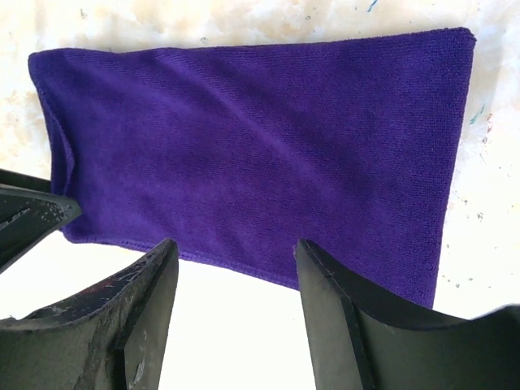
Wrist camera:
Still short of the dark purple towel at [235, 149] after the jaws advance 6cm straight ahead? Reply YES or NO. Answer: YES
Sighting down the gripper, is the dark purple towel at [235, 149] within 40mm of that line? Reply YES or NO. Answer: YES
